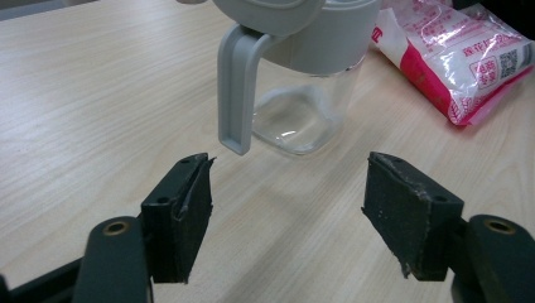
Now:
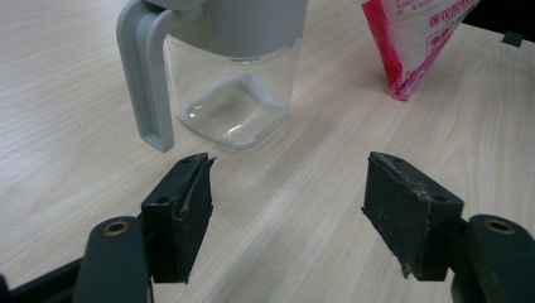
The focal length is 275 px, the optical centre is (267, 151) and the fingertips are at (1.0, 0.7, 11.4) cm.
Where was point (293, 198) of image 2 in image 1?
[352, 202]
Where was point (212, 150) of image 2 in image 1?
[275, 155]
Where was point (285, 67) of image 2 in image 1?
[347, 82]
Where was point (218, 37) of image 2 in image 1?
[299, 56]
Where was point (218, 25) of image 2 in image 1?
[301, 47]
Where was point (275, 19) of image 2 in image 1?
[347, 43]
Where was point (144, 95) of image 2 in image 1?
[232, 105]
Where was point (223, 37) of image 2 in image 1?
[303, 56]
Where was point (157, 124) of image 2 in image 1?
[239, 130]
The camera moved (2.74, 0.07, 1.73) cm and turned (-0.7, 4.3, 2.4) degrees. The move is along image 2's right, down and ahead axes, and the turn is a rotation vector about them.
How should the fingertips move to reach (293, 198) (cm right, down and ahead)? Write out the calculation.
In image 1: (352, 202)
Lens distortion: small
Corrected for the turn = (352, 202) rotated by (0.7, -4.3, -2.4) degrees = (332, 194)
Disparity in x = 332 - 293 = 39 px
Pixels from centre = 332 - 267 = 65 px
Depth = (focal length * move right - pixels from centre * move ahead) / disparity = (275 * 2.74 - 65 * 1.73) / 39 = (753.5 - 112.45) / 39 = 641.05 / 39 = 16.4 cm
Right of the camera = (x - centre x) * depth / focal length = (293 - 267) * 16.4 / 275 = 1.6 cm
Down from the camera = (y - centre y) * depth / focal length = (198 - 151) * 16.4 / 275 = 2.8 cm
Offset = (right, down, depth) - fingertips = (1.6, 2.8, 16.4) - (1.0, 0.7, 11.4) = (0.6, 2.1, 5.0) cm
Is that point where the fingertips would close? no
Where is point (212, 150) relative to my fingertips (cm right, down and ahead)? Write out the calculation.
In image 1: (275, 155)
Lens distortion: small
Corrected for the turn = (275, 155) rotated by (0.7, -4.3, -2.4) degrees = (254, 152)
Disparity in x = 254 - 212 = 42 px
Pixels from centre = 254 - 267 = -13 px
Depth = (focal length * move right - pixels from centre * move ahead) / disparity = (275 * 2.74 - (-13) * 1.73) / 42 = (753.5 - (-22.49)) / 42 = 775.99 / 42 = 18.5 cm
Right of the camera = (x - centre x) * depth / focal length = (212 - 267) * 18.5 / 275 = -3.7 cm
Down from the camera = (y - centre y) * depth / focal length = (150 - 151) * 18.5 / 275 = -0.1 cm
Offset = (right, down, depth) - fingertips = (-3.7, -0.1, 18.5) - (1.0, 0.7, 11.4) = (-4.7, -0.8, 7.1) cm
Is that point where the fingertips would close? no
